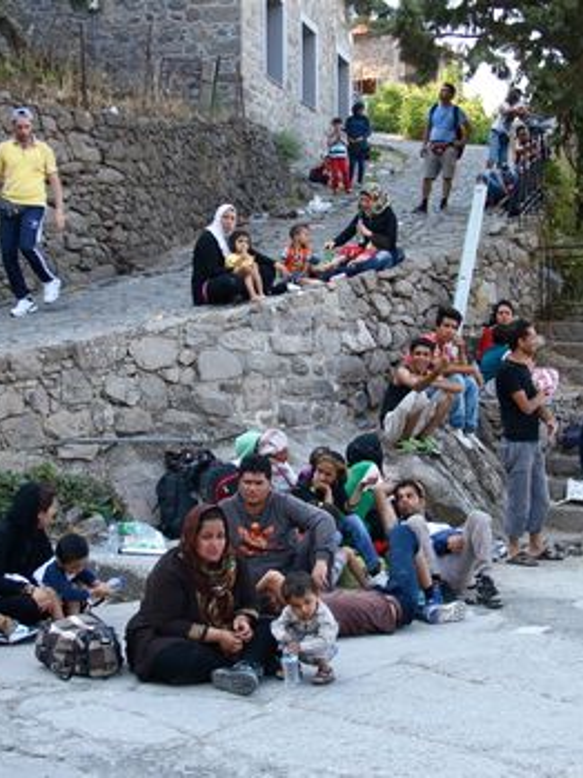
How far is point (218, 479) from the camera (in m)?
8.742
